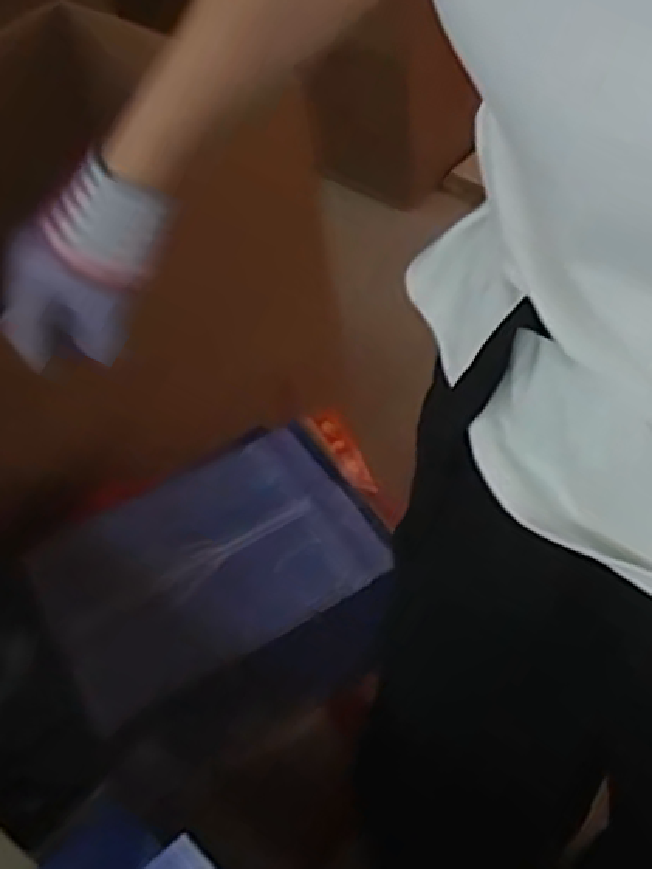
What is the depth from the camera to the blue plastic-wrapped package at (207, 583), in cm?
84.9
